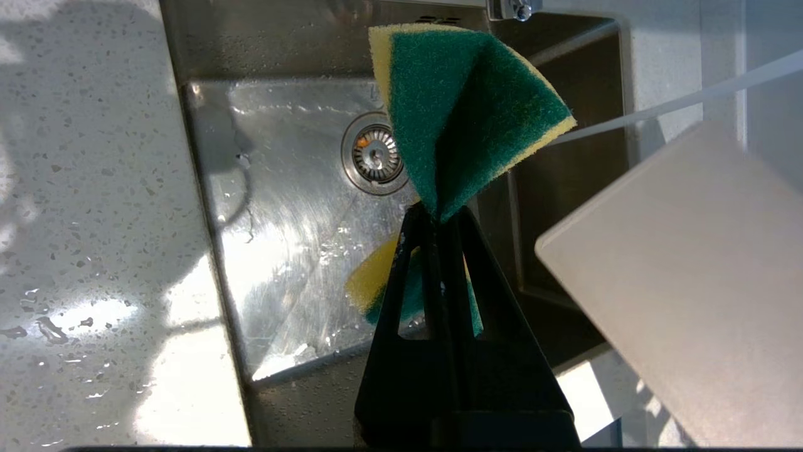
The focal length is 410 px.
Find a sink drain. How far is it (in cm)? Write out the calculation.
Position in the image: (372, 162)
Edge pixels: (357, 118), (383, 194)
Apparent size = sqrt((383 - 357)^2 + (194 - 118)^2) = 80 px
True size ≈ 10.6 cm
Distance = focal length * true size / apparent size = 410 * 10.6 / 80 = 54.3 cm
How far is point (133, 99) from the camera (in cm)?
25.1
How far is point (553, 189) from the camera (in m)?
0.60
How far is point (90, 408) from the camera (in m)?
0.25
